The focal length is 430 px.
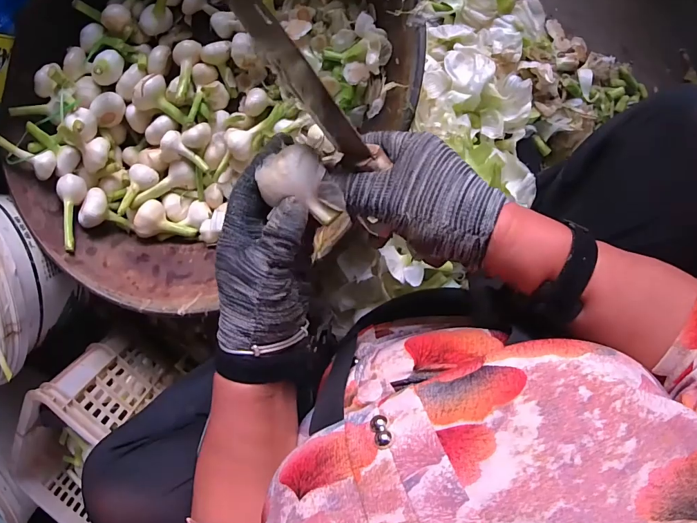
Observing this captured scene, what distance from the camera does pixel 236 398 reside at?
11.69 inches

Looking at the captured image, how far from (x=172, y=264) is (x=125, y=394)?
239mm

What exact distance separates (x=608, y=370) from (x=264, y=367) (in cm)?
22.6

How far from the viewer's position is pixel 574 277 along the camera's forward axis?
248 mm

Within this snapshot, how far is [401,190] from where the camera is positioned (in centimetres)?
25.7

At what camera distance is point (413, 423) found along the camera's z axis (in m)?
0.214

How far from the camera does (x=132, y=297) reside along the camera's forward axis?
1.696ft

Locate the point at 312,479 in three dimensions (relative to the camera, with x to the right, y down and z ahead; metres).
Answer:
(-0.022, 0.123, 0.217)

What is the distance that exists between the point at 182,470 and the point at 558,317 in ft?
1.126

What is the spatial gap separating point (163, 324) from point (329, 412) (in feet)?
1.783

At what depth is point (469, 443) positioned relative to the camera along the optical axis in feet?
0.628

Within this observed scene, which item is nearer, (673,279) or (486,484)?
(486,484)

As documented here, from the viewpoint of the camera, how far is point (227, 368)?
0.298 metres

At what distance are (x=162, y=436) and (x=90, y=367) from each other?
0.325 metres

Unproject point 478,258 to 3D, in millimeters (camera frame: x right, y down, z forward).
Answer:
(83, -1, 264)

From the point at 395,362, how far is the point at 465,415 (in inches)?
3.93

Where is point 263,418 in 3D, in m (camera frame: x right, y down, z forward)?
(-0.066, 0.119, 0.303)

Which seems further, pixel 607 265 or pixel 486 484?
pixel 607 265

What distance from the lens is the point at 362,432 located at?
22.8cm

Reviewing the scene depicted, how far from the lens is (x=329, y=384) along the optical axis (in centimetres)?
32.6
